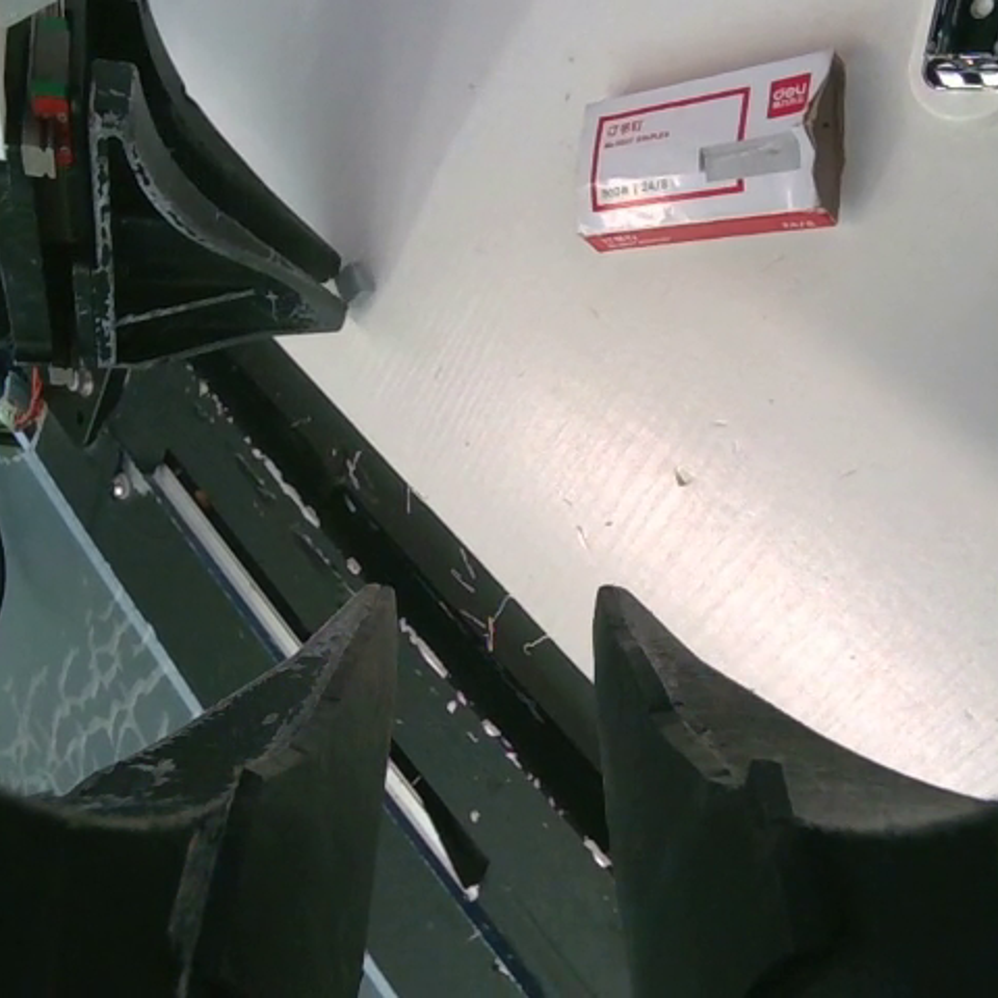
The breadth of the red-and-white box is about 39 mm.
The estimate for the length of the red-and-white box is 66 mm.
